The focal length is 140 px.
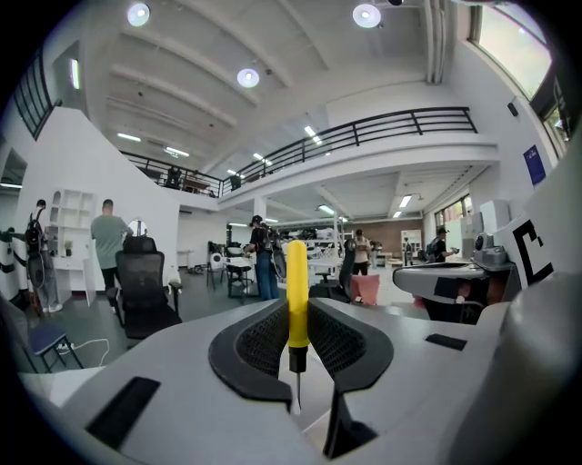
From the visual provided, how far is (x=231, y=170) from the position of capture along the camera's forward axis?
22.225 ft

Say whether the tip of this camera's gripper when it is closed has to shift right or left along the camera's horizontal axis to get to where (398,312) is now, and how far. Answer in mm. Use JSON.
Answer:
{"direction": "right", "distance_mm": 1637}

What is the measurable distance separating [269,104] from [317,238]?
4765 mm

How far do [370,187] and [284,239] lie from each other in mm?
2589

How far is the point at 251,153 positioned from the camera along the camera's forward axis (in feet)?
19.185

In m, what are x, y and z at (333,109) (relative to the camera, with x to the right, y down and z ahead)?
(0.957, -3.029, 2.655)

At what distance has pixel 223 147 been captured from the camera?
5007 mm

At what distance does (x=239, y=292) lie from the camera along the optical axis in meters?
2.684

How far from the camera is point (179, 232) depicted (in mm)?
4042

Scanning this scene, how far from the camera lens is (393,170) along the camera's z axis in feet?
6.366

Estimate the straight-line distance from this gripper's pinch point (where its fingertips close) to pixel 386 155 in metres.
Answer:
2.689

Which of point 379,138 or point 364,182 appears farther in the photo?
point 364,182

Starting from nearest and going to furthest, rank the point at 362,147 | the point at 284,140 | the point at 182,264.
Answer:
1. the point at 362,147
2. the point at 182,264
3. the point at 284,140

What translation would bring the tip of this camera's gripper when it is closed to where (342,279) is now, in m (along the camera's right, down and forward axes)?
(0.624, 0.576, 1.597)

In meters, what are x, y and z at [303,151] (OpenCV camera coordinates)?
(0.209, -1.918, 2.980)

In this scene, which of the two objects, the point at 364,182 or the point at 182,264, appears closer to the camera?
the point at 364,182

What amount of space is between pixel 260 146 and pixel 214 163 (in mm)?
2268

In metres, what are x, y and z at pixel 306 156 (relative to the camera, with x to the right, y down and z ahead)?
(0.298, -1.808, 3.044)

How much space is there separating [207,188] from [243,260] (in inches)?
152.24

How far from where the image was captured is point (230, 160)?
598.7 cm

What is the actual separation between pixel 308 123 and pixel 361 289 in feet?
18.717

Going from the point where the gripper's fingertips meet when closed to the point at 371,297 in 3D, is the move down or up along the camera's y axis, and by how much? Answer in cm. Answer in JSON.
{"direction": "down", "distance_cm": 107.5}

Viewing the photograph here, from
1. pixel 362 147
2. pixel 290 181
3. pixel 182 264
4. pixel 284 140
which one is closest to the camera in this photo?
pixel 362 147

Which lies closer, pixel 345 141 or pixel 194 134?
pixel 345 141

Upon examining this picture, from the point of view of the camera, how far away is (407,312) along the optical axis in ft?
5.280

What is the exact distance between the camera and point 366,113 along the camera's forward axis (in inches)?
86.77

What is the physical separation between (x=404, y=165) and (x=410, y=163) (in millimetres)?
114
